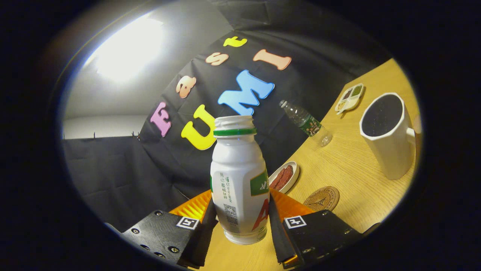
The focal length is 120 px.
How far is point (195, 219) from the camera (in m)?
0.07
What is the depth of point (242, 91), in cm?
75.1
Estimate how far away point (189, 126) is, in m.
0.84
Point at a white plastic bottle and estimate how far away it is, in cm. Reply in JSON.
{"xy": [238, 180], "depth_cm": 8.9}
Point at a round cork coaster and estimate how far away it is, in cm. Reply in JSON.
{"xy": [321, 198], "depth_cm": 14.9}
